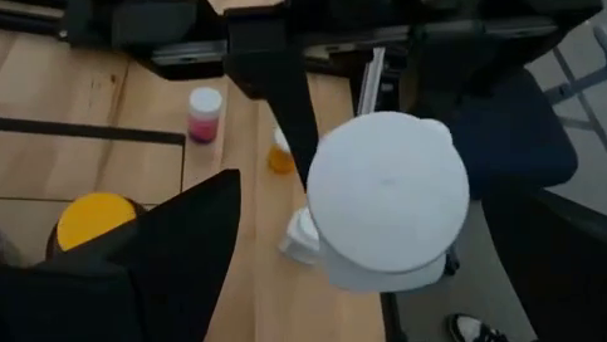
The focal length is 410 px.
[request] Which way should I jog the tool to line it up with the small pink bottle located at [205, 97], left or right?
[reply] Left for the small pink bottle located at [205, 97].
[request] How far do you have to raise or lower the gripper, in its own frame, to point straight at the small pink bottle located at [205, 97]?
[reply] It's 3.2in down in the gripper's frame.
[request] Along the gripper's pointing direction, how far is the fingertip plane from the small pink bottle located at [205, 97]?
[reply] Approx. 14.4in.
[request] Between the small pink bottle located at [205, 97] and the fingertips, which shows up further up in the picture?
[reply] In the picture, the small pink bottle located at [205, 97] appears further up.
